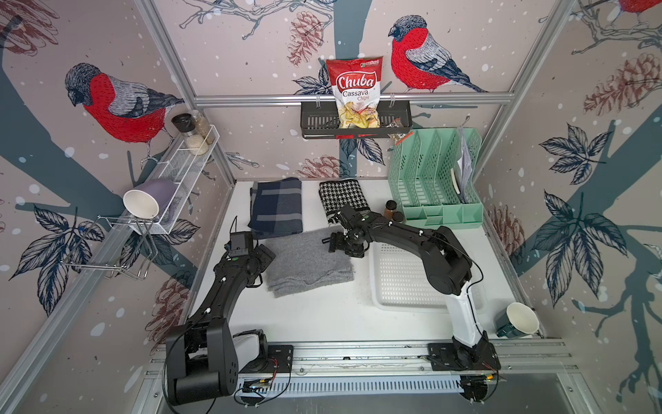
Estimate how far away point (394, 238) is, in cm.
63.3
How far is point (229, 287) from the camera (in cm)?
53.5
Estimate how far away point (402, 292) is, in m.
0.88
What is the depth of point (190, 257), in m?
0.96
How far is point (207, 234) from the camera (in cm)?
110.2
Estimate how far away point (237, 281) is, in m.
0.57
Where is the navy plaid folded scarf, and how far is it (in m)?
(278, 202), 1.118 m
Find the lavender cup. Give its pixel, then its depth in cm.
(157, 195), 62.0 cm
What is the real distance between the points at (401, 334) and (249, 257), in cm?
52.8
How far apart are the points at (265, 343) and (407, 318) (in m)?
0.45
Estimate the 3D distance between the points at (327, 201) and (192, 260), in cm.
57.8
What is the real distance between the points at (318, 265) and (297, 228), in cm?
20.9
